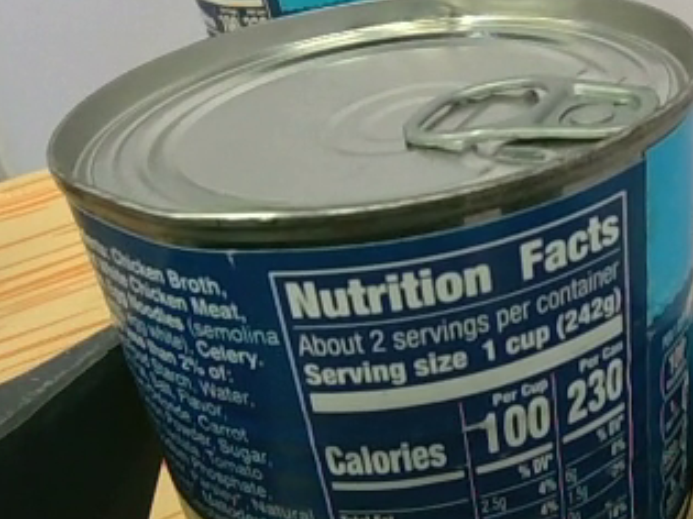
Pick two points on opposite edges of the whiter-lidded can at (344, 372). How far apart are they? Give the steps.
True size ≈ 6.8 cm
Opposite edges: (135, 372), (691, 372)
Apparent size = 691 − 135 = 556 px
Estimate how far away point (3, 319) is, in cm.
28.3
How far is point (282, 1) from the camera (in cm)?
24.1
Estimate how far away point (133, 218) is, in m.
0.086
